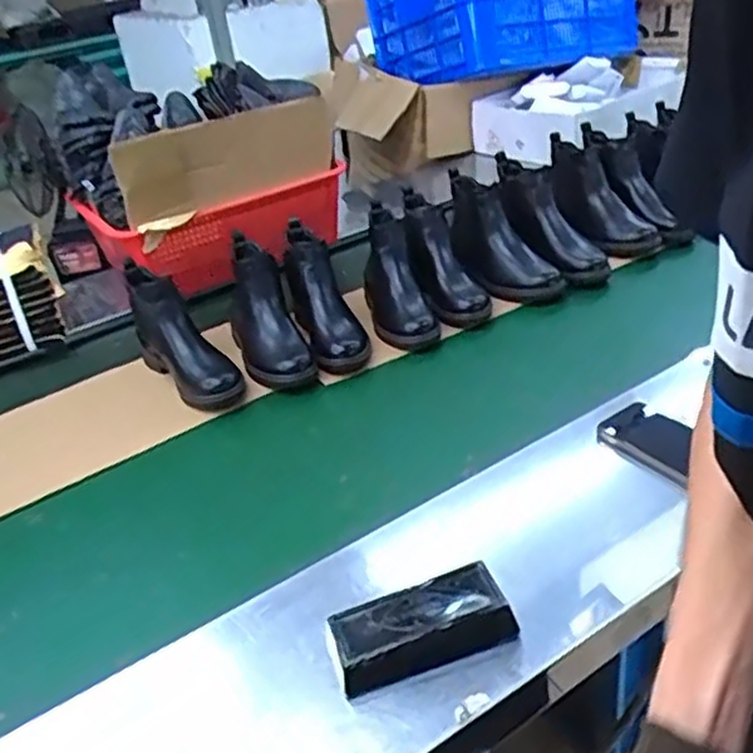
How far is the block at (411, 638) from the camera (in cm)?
66.6
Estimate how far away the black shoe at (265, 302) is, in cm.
119.4
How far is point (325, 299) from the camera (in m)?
1.167
